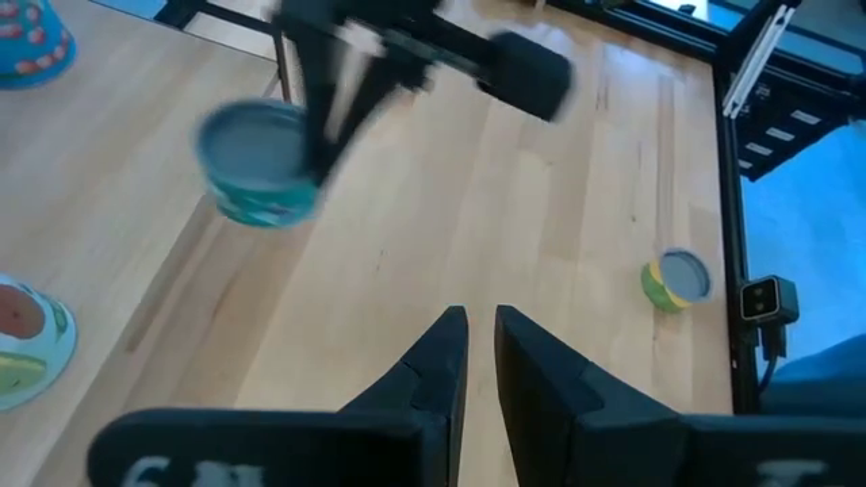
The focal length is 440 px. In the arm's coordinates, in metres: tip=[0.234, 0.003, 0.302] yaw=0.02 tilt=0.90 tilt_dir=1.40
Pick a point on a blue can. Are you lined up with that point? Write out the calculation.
Blue can: pixel (37, 45)
Going straight down, the gripper lands at: (365, 451)
Offset right in the image ≈ -0.242 m
Offset up in the image ≈ 0.215 m
Image right, in the arm's axes = (cos(yaw), sin(yaw)) = (cos(0.02), sin(0.02)) = (1.000, 0.020)
Image up, in the arm's axes = (-sin(yaw), cos(yaw)) = (-0.020, 1.000)
Move = offset right × image right + offset up × image up = -0.242 × (1.000, 0.020) + 0.215 × (-0.020, 1.000) = (-0.246, 0.210) m
New position = tip + move = (0.234, 0.003) + (-0.246, 0.210) = (-0.012, 0.213) m
Distance to move = √((-0.246)² + 0.210²) = 0.323 m
Lined up (within 0.02 m)? 0.323 ≥ 0.02, so no
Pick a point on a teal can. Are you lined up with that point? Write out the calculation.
Teal can: pixel (263, 188)
Going straight down, the gripper lands at: (365, 451)
Offset right in the image ≈ -0.076 m
Offset up in the image ≈ 0.093 m
Image right, in the arm's axes = (cos(yaw), sin(yaw)) = (cos(0.02), sin(0.02)) = (1.000, 0.020)
Image up, in the arm's axes = (-sin(yaw), cos(yaw)) = (-0.020, 1.000)
Move = offset right × image right + offset up × image up = -0.076 × (1.000, 0.020) + 0.093 × (-0.020, 1.000) = (-0.078, 0.091) m
New position = tip + move = (0.234, 0.003) + (-0.078, 0.091) = (0.156, 0.094) m
Distance to move = √((-0.078)² + 0.091²) = 0.120 m
Lined up (within 0.02 m)? 0.120 ≥ 0.02, so no
